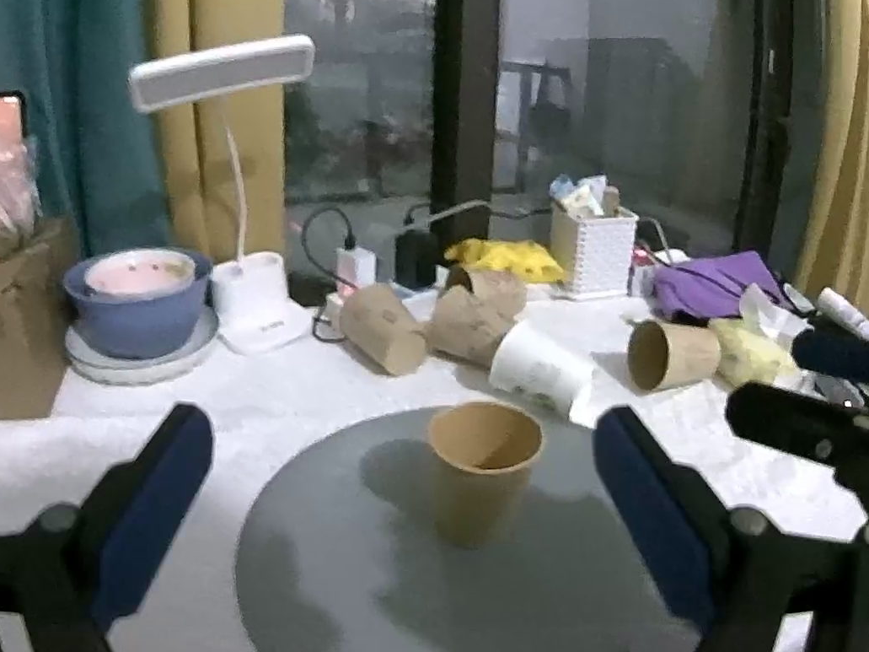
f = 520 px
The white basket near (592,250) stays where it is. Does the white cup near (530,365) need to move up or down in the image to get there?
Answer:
up
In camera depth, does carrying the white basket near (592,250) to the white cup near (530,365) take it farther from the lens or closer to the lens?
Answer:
closer
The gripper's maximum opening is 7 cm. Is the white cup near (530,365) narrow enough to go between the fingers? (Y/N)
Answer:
Y
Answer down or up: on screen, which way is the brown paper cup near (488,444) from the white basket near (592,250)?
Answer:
down
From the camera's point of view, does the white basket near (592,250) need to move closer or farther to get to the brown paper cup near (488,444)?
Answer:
closer
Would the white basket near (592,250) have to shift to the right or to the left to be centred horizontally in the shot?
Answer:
left
